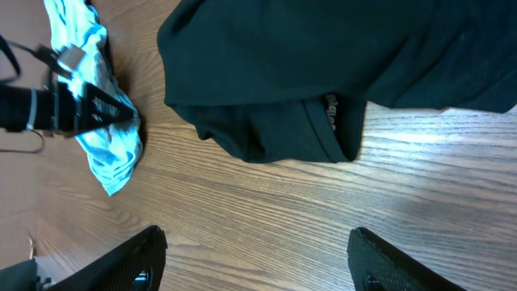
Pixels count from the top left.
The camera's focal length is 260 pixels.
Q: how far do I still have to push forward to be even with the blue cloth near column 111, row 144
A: 33.8 centimeters.
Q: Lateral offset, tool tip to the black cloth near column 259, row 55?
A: 0.2 centimeters to the right.
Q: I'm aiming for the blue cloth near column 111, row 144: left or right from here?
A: Left.
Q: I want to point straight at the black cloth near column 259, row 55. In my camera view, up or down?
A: Up.
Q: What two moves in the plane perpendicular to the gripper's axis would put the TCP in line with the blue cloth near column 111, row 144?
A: 25.3 centimeters to the left, 11.7 centimeters down.
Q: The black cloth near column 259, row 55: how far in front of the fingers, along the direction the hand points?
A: 14.3 centimeters.
